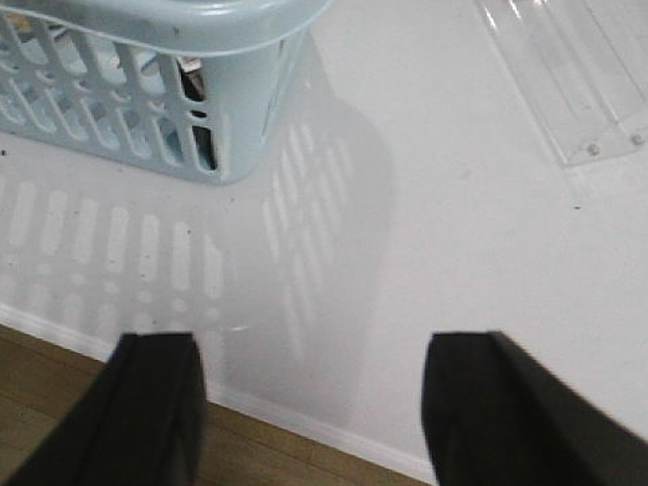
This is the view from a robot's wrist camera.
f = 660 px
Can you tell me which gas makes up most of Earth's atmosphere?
Nitrogen

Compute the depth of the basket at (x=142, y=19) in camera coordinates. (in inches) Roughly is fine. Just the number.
9

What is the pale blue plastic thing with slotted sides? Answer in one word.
Basket

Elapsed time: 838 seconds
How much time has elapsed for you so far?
838 seconds have elapsed.

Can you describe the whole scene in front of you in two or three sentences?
I'm looking down at a white surface with a pale blue, slotted plastic basket at the top left, which has some items inside and casts a patterned shadow. A clear plastic object lies at the top right, and a brown wood-like surface shows at the bottom left. My two dark gripper fingers are visible at the bottom, blurred and apart.

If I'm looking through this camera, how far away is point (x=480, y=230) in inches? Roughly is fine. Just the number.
16

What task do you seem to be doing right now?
I can't tell for sure, but my open gripper is over a white surface near a basket, holding nothing that I can see.

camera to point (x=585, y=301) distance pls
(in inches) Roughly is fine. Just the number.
16

